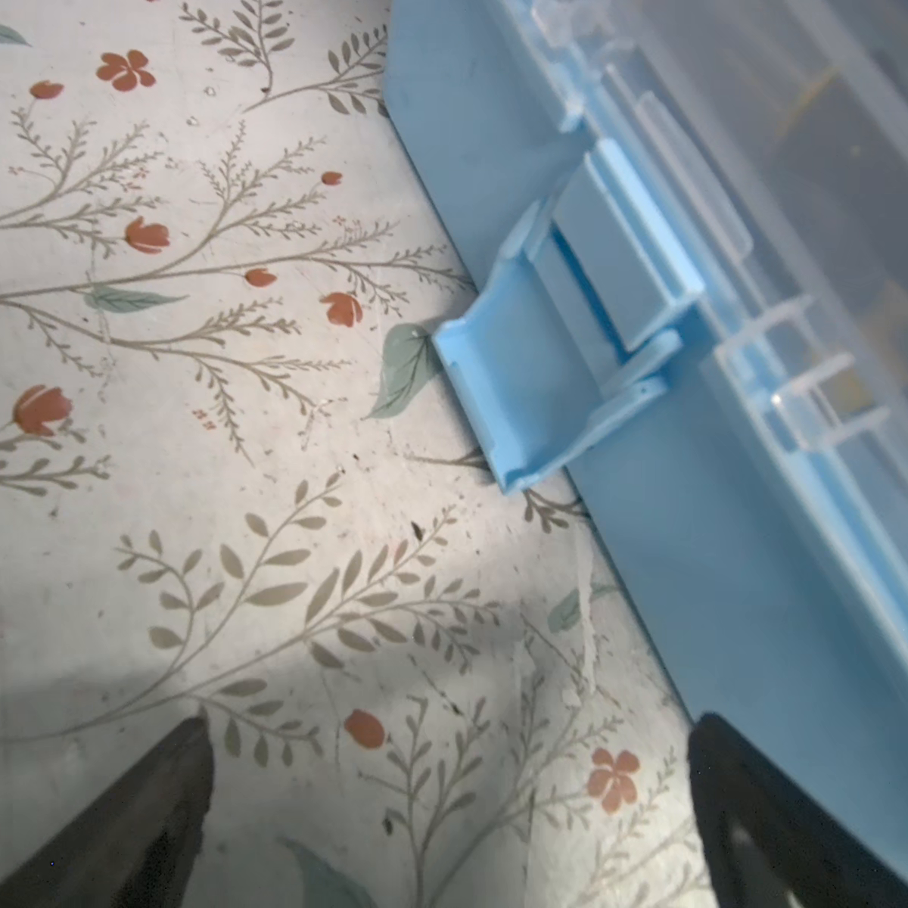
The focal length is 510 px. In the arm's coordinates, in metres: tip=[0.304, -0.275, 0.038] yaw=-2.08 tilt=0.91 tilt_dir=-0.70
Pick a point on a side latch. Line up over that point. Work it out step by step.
Side latch: at (507, 393)
Going straight down, the gripper lands at: (416, 740)
Error right in the image ≈ 0.019 m
Error up in the image ≈ 0.077 m
Image right, in the arm's axes = (cos(yaw), sin(yaw)) = (cos(-2.08), sin(-2.08)) = (-0.487, -0.873)
Image up, in the arm's axes = (-sin(yaw), cos(yaw)) = (0.873, -0.487)
Move = error right × image right + error up × image up = 0.019 × (-0.487, -0.873) + 0.077 × (0.873, -0.487) = (0.058, -0.054) m
New position = tip + move = (0.304, -0.275) + (0.058, -0.054) = (0.362, -0.329) m
Length of the move = √(0.058² + (-0.054)²) = 0.079 m
Lined up before the move (within 0.02 m)? 0.079 ≥ 0.02, so no
